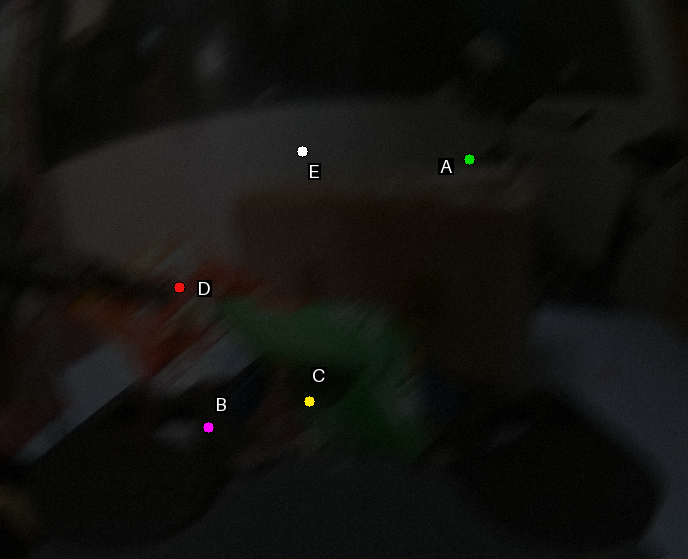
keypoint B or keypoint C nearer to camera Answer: keypoint B
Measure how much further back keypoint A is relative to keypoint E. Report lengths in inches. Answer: about 10.1 inches
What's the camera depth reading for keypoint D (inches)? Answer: about 9.1 inches
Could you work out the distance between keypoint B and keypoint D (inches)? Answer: about 7.6 inches
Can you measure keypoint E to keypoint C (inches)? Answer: about 50.9 inches
